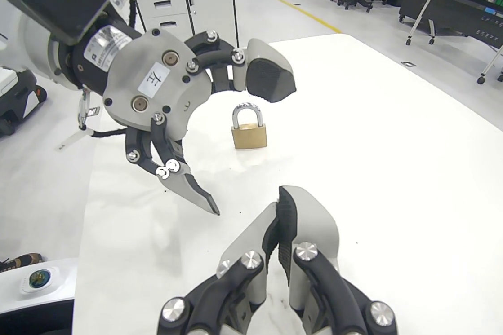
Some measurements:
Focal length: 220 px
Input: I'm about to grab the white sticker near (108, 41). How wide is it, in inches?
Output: roughly 0.8 in
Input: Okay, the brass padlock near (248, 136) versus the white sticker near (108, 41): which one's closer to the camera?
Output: the white sticker
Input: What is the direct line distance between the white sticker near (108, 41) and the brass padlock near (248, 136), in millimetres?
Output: roughly 175 mm
